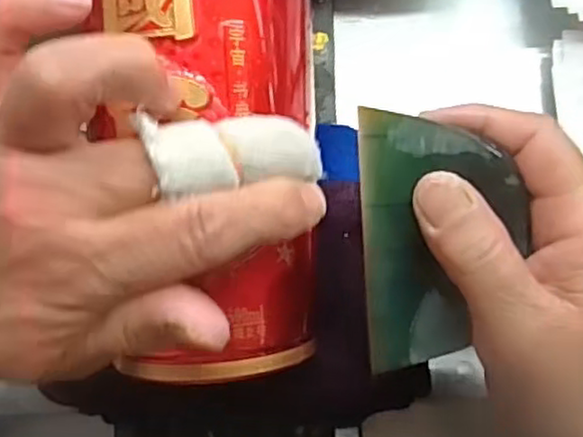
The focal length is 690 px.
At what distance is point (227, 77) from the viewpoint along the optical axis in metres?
0.22

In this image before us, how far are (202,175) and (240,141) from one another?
18 mm

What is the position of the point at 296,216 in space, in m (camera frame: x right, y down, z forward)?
(0.002, -0.001, 0.205)

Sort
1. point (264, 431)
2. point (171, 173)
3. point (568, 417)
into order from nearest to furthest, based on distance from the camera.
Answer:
point (171, 173) < point (568, 417) < point (264, 431)

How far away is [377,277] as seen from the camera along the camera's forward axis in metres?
0.24

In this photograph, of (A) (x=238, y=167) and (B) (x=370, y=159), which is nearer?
(A) (x=238, y=167)

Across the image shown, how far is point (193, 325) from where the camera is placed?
0.616ft

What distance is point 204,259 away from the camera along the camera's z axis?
7.47 inches

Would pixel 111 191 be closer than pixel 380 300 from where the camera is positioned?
Yes

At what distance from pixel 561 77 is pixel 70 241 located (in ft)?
0.84

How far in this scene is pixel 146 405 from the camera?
1.021 ft

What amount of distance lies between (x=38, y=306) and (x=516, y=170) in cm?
15.5

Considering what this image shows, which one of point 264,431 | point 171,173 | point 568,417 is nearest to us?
point 171,173

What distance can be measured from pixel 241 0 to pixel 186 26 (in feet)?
0.09

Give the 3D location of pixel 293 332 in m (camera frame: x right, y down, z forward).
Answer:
(0.001, 0.042, 0.255)

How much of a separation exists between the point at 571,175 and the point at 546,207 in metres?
0.01

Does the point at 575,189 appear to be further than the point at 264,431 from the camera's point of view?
No

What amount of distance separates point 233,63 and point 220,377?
4.21 inches

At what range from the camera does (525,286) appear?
0.701ft

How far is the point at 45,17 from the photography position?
0.627ft

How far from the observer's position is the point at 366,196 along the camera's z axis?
23.4cm

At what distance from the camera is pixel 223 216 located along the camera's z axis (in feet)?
0.62

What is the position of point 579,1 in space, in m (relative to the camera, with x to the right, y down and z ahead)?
(0.138, -0.104, 0.325)
